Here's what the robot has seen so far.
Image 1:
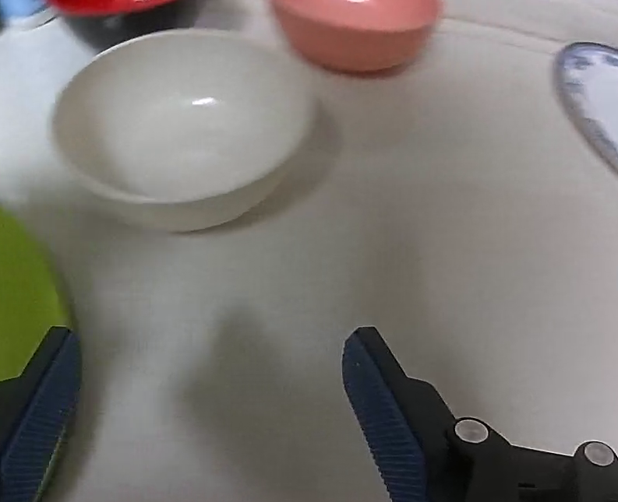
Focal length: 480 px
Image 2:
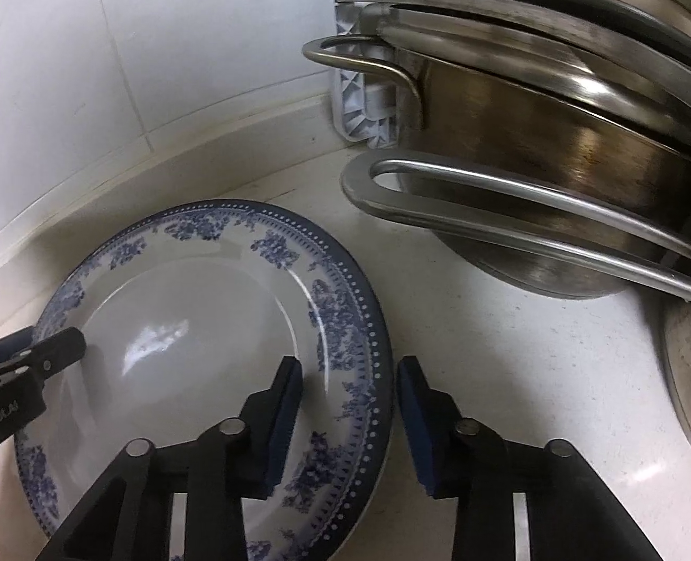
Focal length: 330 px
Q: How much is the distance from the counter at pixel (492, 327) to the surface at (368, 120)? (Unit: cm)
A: 16.3 centimetres
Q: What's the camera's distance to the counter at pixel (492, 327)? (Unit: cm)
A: 13.8 centimetres
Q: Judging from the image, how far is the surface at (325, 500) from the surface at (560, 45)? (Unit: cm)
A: 16.2 centimetres
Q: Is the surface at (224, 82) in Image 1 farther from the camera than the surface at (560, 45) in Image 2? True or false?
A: True
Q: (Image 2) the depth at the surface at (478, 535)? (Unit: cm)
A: 4.3 centimetres
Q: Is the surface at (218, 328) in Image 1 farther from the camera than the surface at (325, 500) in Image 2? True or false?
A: True
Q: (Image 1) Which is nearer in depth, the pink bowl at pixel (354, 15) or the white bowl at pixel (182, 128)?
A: The white bowl
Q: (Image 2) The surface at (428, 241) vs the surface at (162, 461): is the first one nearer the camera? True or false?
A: False
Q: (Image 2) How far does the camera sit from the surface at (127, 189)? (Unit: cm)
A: 17.6 centimetres
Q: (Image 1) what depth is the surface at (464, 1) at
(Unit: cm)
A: 37.9 centimetres
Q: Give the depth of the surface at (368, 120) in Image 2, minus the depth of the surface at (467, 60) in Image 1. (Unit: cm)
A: -14.5 centimetres
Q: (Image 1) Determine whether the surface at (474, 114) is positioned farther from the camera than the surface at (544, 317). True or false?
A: True
